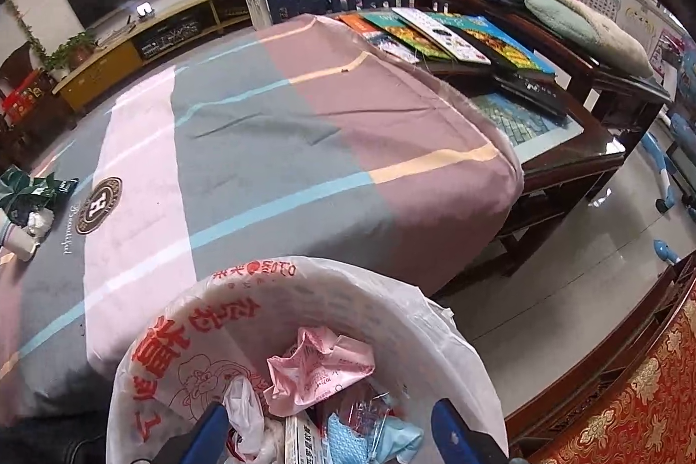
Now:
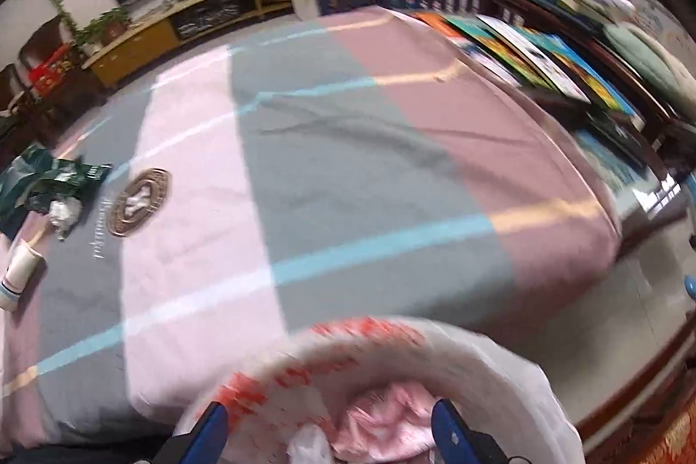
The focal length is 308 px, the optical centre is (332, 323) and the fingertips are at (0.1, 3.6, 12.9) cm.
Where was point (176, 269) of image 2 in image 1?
[124, 250]
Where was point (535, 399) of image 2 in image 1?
[413, 315]
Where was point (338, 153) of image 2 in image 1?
[248, 144]
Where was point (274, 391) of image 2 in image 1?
[191, 333]
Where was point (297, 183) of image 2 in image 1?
[215, 172]
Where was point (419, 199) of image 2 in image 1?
[311, 168]
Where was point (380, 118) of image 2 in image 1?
[286, 110]
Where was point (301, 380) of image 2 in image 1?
[211, 322]
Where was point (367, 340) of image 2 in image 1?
[251, 277]
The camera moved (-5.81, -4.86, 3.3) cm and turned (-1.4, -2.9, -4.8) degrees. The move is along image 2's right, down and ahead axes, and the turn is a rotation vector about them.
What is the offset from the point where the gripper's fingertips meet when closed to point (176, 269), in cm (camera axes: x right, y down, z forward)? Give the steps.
Match in image 1: (124, 250)
Lens distortion: too large to triangulate
Estimated depth ~ 20.8 cm
Right of the camera ~ -11.8 cm
Down from the camera ~ -4.1 cm
Offset = (right, down, depth) - fingertips = (-11.8, -4.1, 20.8) - (0.1, 3.6, 12.9) = (-11.9, -7.7, 7.9) cm
Would the fingertips close on that exact spot? no
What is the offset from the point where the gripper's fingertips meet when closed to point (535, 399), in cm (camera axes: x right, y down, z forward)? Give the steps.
Match in image 1: (413, 315)
Lens distortion: too large to triangulate
Estimated depth ~ 14.4 cm
Right of the camera ~ 11.6 cm
Down from the camera ~ 4.4 cm
Offset = (right, down, depth) - fingertips = (11.6, 4.4, 14.4) - (0.1, 3.6, 12.9) = (11.5, 0.8, 1.5) cm
Would the fingertips close on that exact spot? no
